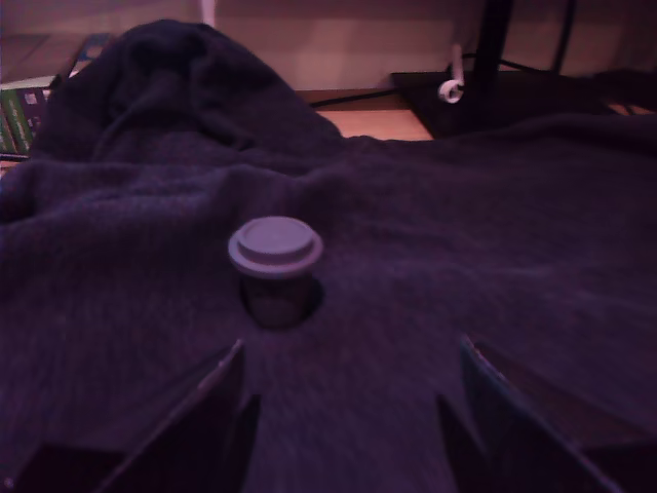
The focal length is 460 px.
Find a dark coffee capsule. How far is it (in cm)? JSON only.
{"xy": [274, 269], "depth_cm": 16.9}
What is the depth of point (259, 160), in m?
0.284
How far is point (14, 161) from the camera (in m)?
0.310
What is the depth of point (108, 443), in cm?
7.7
